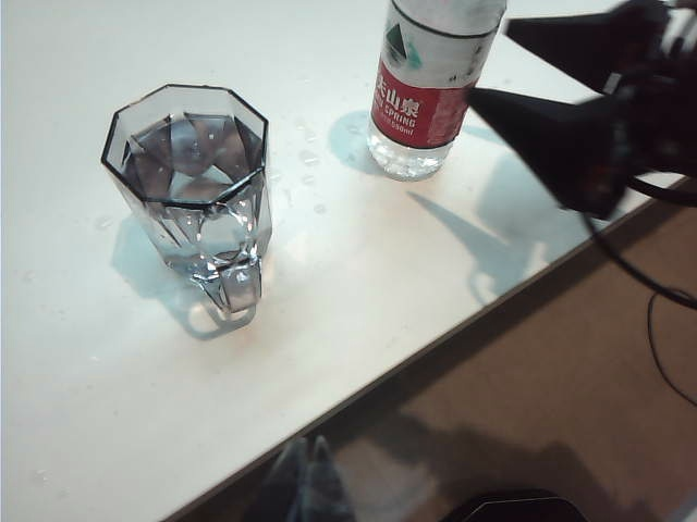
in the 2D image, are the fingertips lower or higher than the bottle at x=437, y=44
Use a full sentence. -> In the 2D image, the fingertips appear lower than the bottle at x=437, y=44.
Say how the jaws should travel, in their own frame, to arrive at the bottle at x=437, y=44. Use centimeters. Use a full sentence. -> The arm brings its fingertips to the bottle at x=437, y=44 by translating the gripper 5.2 cm to the right, 5.1 cm up and 24.3 cm forward.
